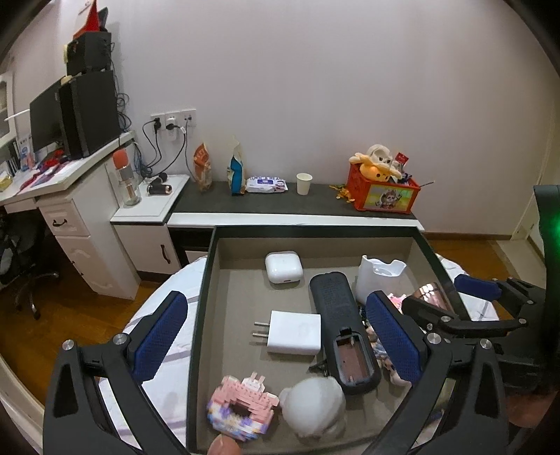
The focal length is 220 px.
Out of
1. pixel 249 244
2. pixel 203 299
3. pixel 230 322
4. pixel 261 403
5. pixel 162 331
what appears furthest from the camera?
pixel 249 244

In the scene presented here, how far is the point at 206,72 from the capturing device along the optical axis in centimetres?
74.8

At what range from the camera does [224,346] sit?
7.51 inches

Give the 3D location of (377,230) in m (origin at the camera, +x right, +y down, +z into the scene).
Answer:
(0.137, 0.001, 0.266)

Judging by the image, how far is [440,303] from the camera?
0.18 meters

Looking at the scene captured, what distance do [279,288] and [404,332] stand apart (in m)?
0.19

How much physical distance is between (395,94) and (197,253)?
1254mm

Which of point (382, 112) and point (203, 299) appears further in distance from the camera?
point (382, 112)

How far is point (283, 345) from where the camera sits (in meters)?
0.18

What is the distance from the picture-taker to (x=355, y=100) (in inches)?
33.35

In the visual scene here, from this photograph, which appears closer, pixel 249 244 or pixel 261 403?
pixel 261 403

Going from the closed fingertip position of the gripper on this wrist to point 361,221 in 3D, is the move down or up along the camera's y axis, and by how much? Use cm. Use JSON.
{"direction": "up", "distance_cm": 7.3}

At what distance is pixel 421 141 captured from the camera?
3.119ft

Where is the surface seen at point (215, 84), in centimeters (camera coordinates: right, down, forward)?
(-27.1, -66.4, 79.2)

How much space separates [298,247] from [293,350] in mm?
130

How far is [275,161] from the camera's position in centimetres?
105.6

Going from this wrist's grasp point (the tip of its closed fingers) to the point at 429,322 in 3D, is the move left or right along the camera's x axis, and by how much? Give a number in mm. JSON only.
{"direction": "right", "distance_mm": 101}

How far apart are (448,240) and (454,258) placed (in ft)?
0.73

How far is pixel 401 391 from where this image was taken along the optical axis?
14.6 centimetres

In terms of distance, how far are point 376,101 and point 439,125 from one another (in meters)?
0.46

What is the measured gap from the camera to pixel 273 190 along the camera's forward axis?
1.01 m

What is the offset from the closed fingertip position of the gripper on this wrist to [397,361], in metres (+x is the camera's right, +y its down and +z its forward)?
(0.052, 0.021, -0.063)

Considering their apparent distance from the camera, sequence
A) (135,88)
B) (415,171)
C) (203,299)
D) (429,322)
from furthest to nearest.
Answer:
(415,171) → (135,88) → (203,299) → (429,322)

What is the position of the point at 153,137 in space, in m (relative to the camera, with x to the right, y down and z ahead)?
(-0.626, -0.481, 0.909)

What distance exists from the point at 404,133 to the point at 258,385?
1.25 m

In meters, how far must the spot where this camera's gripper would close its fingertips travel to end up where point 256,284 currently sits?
0.13

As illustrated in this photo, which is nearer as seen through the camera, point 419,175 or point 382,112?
point 382,112
